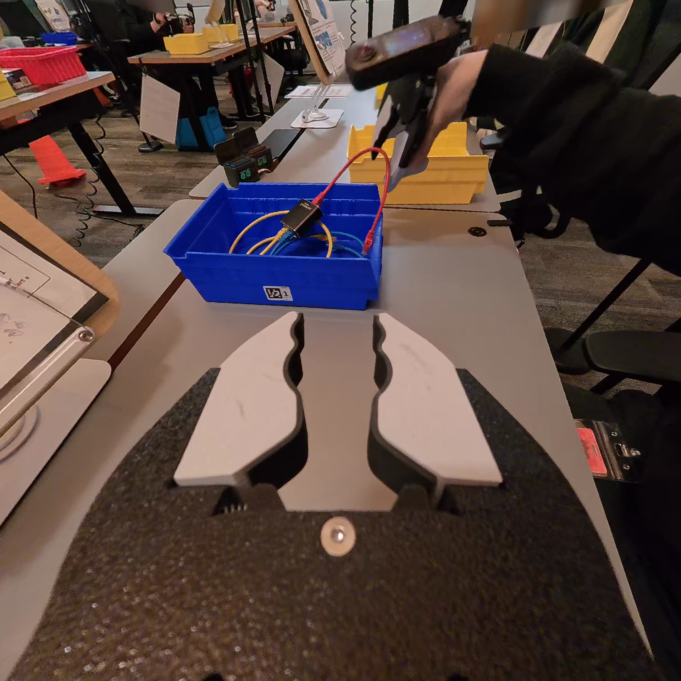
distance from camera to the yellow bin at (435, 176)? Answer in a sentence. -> Relative to the camera, the yellow bin at (435, 176) sits at a depth of 60 centimetres.
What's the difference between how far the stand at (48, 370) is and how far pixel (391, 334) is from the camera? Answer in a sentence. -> In this image, the stand at (48, 370) is behind pixel (391, 334) by roughly 16 centimetres.
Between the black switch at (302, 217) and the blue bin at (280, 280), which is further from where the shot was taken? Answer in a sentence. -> In this photo, of the blue bin at (280, 280) and the black switch at (302, 217), the more distant one is the black switch.
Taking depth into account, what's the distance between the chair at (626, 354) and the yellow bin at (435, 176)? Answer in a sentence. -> From the chair at (626, 354) to the yellow bin at (435, 176) it is 46 centimetres.
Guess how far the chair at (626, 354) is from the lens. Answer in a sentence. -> In camera coordinates, the chair at (626, 354) has a depth of 41 centimetres.
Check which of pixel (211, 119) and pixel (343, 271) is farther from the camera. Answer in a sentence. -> Depth comparison of pixel (211, 119) and pixel (343, 271): the farther is pixel (211, 119).
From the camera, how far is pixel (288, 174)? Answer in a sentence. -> Measured from the camera, pixel (288, 174) is 78 centimetres away.
